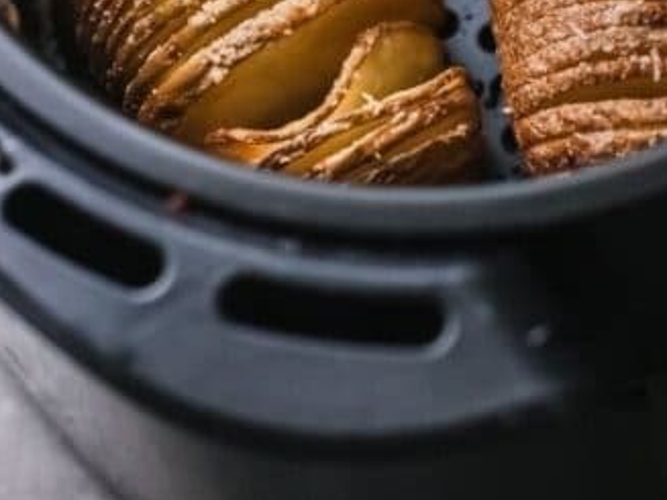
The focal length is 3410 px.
1. Please tell me how long the basket vent slot at (331, 313) is. Measure in centimeters. Just the number.
3.7
2. depth of the basket vent slot at (331, 313)
Measure in centimeters. Just the number.
55.6
